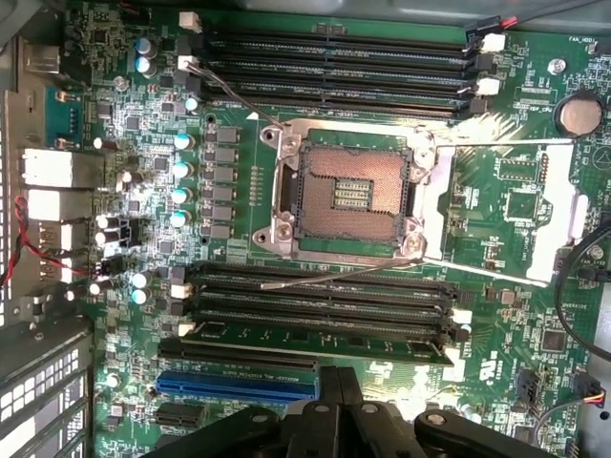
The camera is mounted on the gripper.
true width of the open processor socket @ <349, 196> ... 7.0 cm
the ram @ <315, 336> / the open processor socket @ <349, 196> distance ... 7.8 cm
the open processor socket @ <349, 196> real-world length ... 14.0 cm
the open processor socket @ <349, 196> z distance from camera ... 20.5 cm
